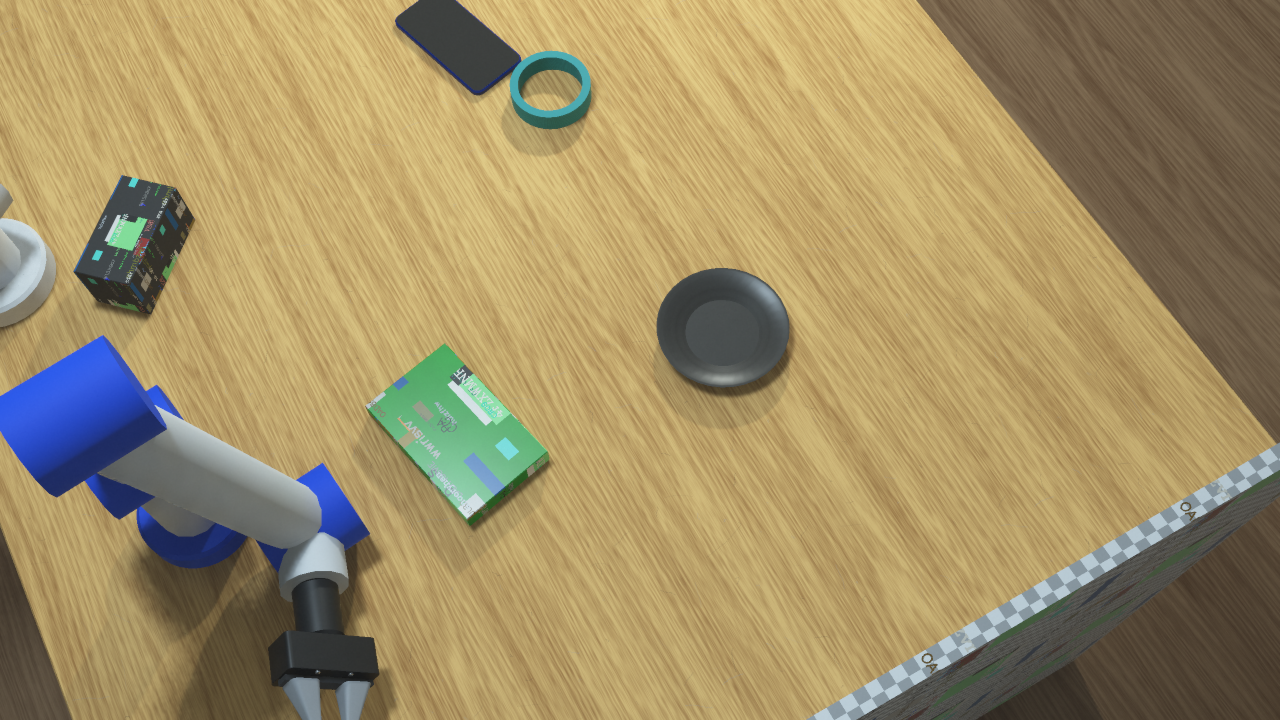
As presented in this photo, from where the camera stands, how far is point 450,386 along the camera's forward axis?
56.43 inches

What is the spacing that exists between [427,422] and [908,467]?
0.503 meters

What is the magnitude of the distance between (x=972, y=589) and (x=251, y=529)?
700mm

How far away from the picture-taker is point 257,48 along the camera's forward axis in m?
1.652

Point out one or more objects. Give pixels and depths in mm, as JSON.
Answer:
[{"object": "plate", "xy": [722, 327], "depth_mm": 1480}, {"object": "phone", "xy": [459, 43], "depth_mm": 1641}]

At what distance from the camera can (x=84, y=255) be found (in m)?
1.453

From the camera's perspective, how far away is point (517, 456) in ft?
4.590

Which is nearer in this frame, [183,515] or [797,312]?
[183,515]

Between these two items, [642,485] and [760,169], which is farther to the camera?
[760,169]

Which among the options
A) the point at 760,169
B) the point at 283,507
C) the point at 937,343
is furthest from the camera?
the point at 760,169

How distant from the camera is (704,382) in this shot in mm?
1436

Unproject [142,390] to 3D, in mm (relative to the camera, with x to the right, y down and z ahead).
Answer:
(-383, 23, 1047)

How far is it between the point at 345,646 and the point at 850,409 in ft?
1.868

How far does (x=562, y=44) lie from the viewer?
164.8cm

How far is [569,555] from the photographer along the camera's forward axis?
1.379 meters

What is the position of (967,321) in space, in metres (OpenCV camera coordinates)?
(0.357, -0.042, 1.483)

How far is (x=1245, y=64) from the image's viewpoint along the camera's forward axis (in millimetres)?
2703

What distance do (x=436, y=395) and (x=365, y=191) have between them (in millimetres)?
286
